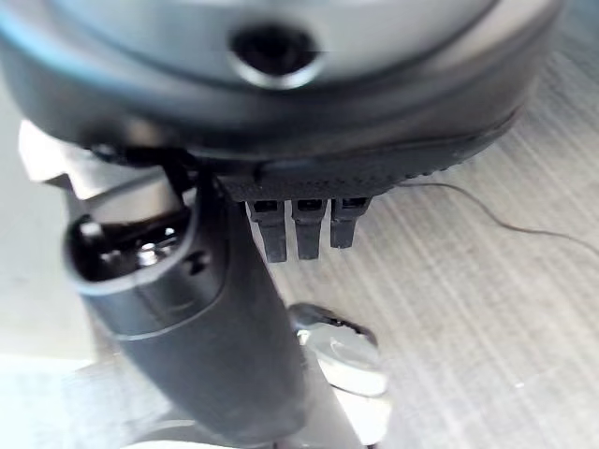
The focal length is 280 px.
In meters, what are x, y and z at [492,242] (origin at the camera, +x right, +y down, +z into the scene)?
(0.440, 0.019, 0.642)

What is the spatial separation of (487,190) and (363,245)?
1.088 feet

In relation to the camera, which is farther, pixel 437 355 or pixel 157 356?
pixel 437 355

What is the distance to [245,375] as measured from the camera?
0.275 ft

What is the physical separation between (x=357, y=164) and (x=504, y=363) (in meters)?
0.698

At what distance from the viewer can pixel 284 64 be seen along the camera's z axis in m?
0.046

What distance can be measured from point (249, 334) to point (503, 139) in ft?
2.892

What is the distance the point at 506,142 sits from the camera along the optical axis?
2.358 ft

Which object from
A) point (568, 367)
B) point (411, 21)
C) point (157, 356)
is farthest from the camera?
point (568, 367)

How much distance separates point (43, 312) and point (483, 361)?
2.610ft

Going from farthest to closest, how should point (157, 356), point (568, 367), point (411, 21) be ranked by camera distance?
point (568, 367) > point (157, 356) > point (411, 21)

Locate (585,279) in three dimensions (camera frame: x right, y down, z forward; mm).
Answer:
(621, 98, 606)

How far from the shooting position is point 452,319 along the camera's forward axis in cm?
59.7

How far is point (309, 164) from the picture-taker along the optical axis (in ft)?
0.214

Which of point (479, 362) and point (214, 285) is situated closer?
point (214, 285)

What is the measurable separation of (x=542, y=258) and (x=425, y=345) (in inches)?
13.04

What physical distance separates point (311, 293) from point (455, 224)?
1.225 feet

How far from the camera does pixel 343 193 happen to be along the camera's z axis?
0.082 metres

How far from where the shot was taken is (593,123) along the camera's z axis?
0.722 meters

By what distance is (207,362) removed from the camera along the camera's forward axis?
0.227 feet

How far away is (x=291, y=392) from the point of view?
11.4 cm

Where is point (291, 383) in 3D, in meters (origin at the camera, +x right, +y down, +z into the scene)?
(-0.003, 0.059, 0.111)

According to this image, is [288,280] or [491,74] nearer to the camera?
[491,74]
